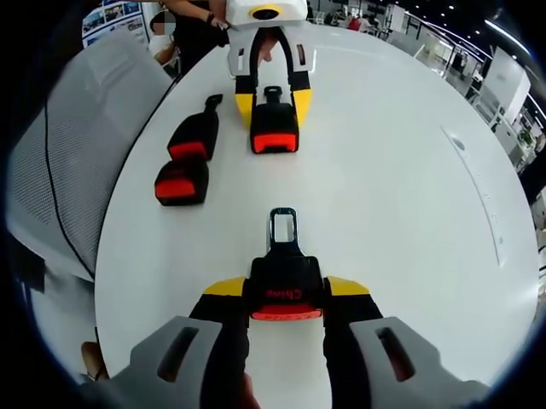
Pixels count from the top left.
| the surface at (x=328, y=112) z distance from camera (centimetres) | 24.4 |
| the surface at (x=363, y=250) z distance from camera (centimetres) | 14.9 |
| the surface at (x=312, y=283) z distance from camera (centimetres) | 11.4 |
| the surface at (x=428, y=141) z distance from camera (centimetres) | 23.1 |
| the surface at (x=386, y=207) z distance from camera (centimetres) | 17.0 |
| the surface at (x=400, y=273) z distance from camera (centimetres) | 13.6 |
